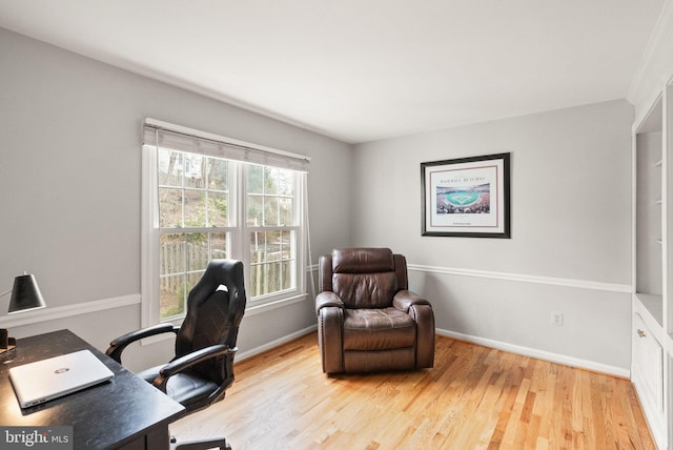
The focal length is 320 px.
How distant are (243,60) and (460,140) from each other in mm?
2453

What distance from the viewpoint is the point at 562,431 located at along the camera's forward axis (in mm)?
2012

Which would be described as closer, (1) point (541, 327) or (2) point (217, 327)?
(2) point (217, 327)

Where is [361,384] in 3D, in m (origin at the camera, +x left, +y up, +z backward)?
(-0.20, -1.30, -2.63)

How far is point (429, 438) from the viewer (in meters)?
1.95

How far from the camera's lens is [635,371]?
2.54 meters

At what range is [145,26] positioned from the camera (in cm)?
177

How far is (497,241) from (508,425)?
1.79 meters

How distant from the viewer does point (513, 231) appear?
3.26 metres

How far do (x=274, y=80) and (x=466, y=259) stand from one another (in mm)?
2645

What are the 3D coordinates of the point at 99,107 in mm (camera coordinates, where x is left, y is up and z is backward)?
(1588, 785, -2150)

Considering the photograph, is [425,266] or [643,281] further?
[425,266]

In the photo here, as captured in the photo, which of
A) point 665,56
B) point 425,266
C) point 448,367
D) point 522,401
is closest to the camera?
point 665,56

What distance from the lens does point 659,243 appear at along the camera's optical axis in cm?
244

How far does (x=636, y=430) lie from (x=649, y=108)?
205 centimetres

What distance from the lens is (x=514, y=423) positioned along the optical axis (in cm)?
210

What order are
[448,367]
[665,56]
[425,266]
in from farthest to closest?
[425,266] > [448,367] > [665,56]

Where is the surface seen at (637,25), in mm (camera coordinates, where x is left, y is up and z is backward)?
(-1633, 1080, -1741)

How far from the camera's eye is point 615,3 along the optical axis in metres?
1.57

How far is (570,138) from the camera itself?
2961 mm

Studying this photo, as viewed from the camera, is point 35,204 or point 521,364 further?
point 521,364

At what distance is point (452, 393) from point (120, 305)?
2.53 metres

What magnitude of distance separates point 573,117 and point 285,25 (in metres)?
2.73
